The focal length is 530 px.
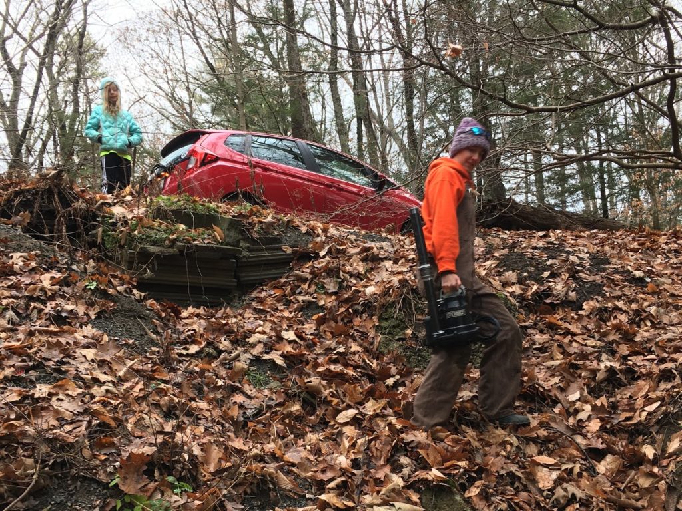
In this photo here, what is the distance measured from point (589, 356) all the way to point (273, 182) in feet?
14.9

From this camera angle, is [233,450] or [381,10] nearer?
[233,450]

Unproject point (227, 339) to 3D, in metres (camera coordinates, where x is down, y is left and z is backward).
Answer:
(0.76, 1.03, -4.78)

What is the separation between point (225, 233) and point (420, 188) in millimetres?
3280

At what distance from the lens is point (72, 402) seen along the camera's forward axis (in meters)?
3.17

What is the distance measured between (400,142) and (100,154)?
25.1 ft

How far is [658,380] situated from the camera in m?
4.18

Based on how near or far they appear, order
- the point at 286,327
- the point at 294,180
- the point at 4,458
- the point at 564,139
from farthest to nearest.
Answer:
the point at 564,139, the point at 294,180, the point at 286,327, the point at 4,458

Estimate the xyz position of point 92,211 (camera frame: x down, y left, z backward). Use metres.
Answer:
(-0.47, 2.65, -5.64)

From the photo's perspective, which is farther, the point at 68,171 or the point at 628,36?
the point at 628,36

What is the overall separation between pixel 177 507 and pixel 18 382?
143 centimetres

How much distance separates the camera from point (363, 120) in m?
16.9

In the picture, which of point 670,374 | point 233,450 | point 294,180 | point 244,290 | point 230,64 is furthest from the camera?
point 230,64

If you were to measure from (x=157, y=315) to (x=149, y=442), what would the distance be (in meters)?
2.08

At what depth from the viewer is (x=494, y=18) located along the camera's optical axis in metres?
7.19

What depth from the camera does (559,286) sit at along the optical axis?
5566 mm

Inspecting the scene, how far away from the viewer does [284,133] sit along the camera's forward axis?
662 inches

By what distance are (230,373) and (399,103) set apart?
694 centimetres

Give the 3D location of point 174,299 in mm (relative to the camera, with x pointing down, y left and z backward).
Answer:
(462, 1765, -5594)

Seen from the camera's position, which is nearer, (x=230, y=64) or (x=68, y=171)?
(x=68, y=171)

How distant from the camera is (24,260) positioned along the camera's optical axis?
16.0 ft

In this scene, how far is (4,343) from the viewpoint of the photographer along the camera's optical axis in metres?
3.59

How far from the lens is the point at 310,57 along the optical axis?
1572cm
